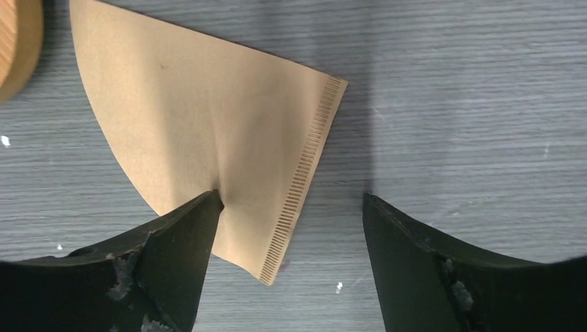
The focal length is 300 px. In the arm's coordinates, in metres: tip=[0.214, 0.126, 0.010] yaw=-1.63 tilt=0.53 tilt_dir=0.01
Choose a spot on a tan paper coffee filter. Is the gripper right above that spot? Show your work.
Tan paper coffee filter: at (214, 112)
Where the gripper would land: (289, 199)
Error right in the image ≈ -0.034 m
Error up in the image ≈ 0.043 m
Image right, in the arm's axes = (cos(yaw), sin(yaw)) = (cos(-1.63), sin(-1.63)) = (-0.059, -0.998)
Image up, in the arm's axes = (-sin(yaw), cos(yaw)) = (0.998, -0.059)
Move = error right × image right + error up × image up = -0.034 × (-0.059, -0.998) + 0.043 × (0.998, -0.059) = (0.045, 0.031) m
Goal = tip + move = (0.214, 0.126) + (0.045, 0.031) = (0.259, 0.157) m
Length of the move = √(0.045² + 0.031²) = 0.055 m
Lined up (within 0.02 m)? 0.055 ≥ 0.02, so no
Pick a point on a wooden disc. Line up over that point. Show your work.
Wooden disc: at (21, 41)
Where the gripper would land: (289, 199)
Error right in the image ≈ -0.093 m
Error up in the image ≈ 0.072 m
Image right, in the arm's axes = (cos(yaw), sin(yaw)) = (cos(-1.63), sin(-1.63)) = (-0.059, -0.998)
Image up, in the arm's axes = (-sin(yaw), cos(yaw)) = (0.998, -0.059)
Move = error right × image right + error up × image up = -0.093 × (-0.059, -0.998) + 0.072 × (0.998, -0.059) = (0.077, 0.089) m
Goal = tip + move = (0.214, 0.126) + (0.077, 0.089) = (0.291, 0.215) m
Length of the move = √(0.077² + 0.089²) = 0.118 m
Lined up to begin with (within 0.02 m)? 0.118 ≥ 0.02, so no
